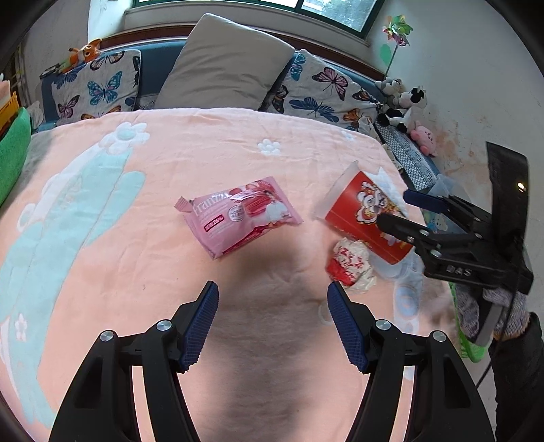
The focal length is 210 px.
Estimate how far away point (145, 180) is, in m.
0.237
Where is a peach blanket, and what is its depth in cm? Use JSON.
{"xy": [99, 251], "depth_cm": 17.7}
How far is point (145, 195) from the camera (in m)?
0.226
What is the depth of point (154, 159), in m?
0.258
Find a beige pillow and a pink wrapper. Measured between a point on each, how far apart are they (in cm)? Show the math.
Beige pillow: at (229, 63), depth ≈ 68.8 cm
Pink wrapper: at (225, 220), depth ≈ 20.0 cm
Offset in the image plane ≈ 73.7 cm
Depth offset = 68.8 - 20.0 = 48.8 cm
Total distance = sqrt(offset in the image plane^2 + depth offset^2) = sqrt(73.7^2 + 48.8^2) = 88.4 cm
